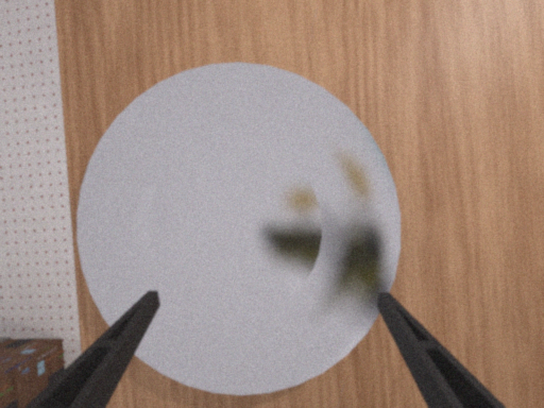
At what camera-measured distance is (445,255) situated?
20.1cm

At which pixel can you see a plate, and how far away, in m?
(240,226), 0.217 m

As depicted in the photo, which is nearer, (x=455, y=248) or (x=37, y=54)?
(x=455, y=248)

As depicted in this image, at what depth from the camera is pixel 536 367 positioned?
19.4 centimetres

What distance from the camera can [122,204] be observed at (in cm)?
22.3

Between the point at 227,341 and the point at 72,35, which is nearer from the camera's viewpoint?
the point at 227,341

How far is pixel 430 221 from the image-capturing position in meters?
0.20

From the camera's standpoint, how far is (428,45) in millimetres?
200

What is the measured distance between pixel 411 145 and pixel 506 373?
19.5 cm

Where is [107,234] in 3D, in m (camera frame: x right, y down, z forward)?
(-0.145, 0.027, 0.222)

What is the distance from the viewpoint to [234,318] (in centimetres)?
21.8

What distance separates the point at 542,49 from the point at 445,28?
72 mm

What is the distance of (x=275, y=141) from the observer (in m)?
0.21

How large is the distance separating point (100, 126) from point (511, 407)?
42.2cm

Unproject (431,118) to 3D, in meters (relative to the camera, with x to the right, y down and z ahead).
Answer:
(0.128, -0.069, 0.201)

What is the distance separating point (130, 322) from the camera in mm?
77

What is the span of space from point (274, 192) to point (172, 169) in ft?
0.31

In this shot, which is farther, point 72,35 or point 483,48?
point 72,35
